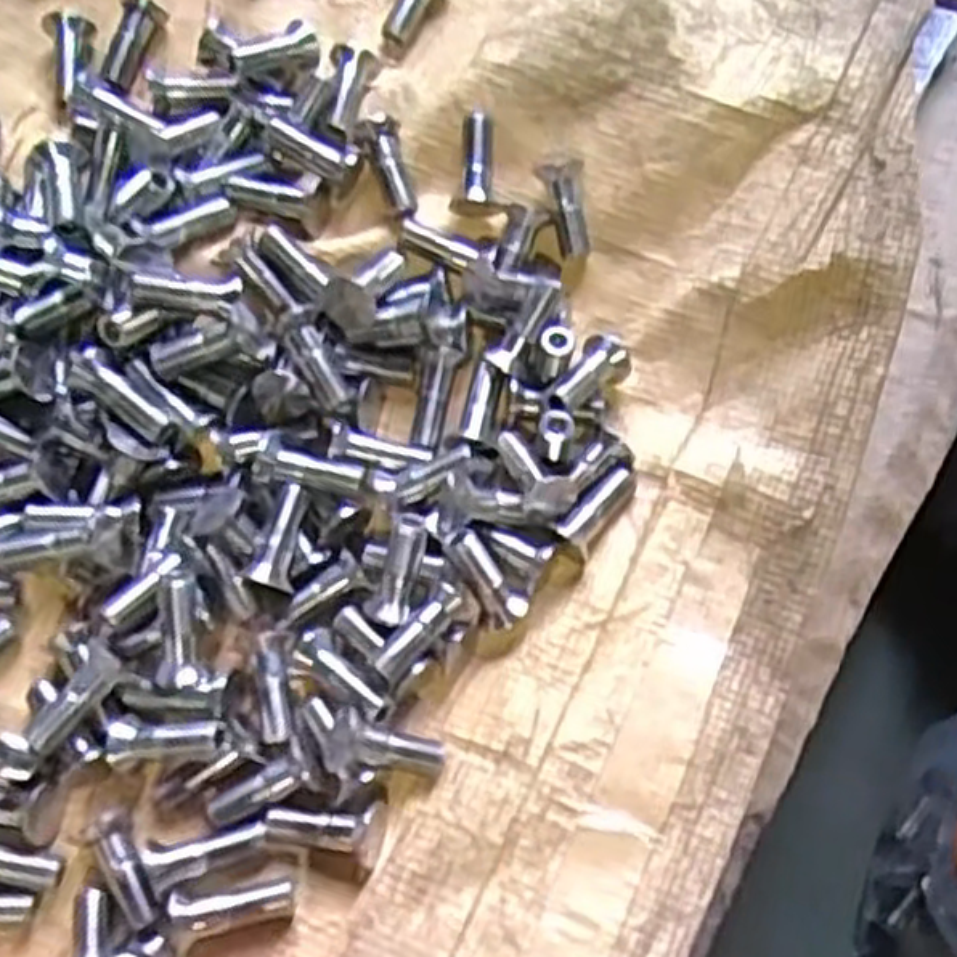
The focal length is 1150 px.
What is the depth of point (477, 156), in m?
0.41
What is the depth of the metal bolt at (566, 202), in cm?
42.1
